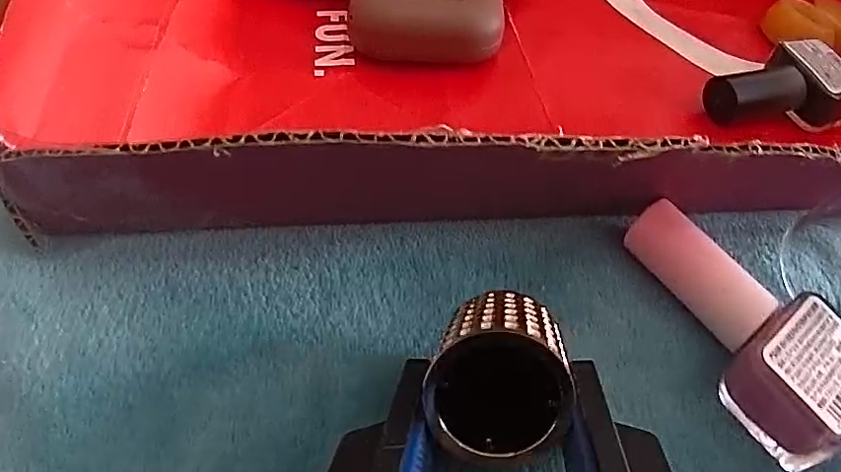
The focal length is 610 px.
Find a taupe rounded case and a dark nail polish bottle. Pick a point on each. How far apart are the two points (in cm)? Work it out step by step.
Taupe rounded case: pixel (423, 6), depth ≈ 17.4 cm
Dark nail polish bottle: pixel (786, 84), depth ≈ 19.7 cm
Gap in the image plane ≈ 12.7 cm
Depth gap = 19.7 − 17.4 = 2.3 cm
Straight-line distance = √(gap in the image plane² + depth gap²) = √(12.7² + 2.3²) = 12.9 cm
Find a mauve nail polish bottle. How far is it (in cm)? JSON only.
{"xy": [802, 385], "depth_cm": 12.0}
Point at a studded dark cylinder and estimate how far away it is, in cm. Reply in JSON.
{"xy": [501, 385], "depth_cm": 10.7}
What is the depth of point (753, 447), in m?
0.129
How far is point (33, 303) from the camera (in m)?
0.113
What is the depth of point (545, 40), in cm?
20.6
